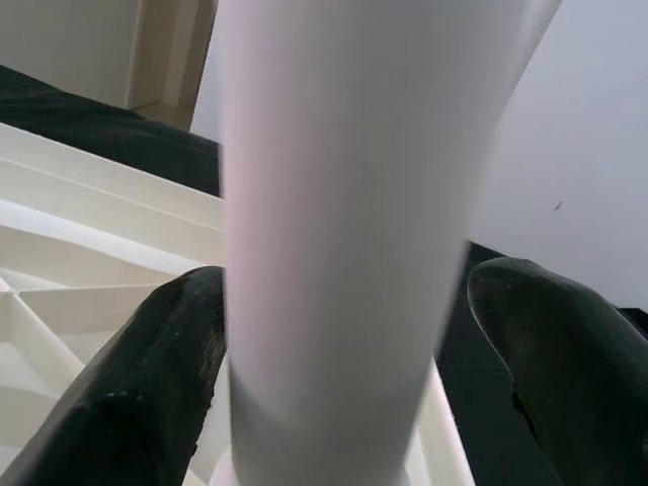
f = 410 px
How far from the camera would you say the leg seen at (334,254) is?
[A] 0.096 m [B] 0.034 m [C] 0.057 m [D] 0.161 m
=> C
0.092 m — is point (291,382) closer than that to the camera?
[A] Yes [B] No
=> A
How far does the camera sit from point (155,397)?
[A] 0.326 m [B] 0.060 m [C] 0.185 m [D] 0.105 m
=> B
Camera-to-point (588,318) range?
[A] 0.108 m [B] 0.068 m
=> B
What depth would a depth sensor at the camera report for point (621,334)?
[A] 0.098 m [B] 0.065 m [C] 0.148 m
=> B
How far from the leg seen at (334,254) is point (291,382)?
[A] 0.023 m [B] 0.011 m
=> A
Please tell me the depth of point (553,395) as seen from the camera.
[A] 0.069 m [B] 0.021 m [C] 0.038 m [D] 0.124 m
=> A
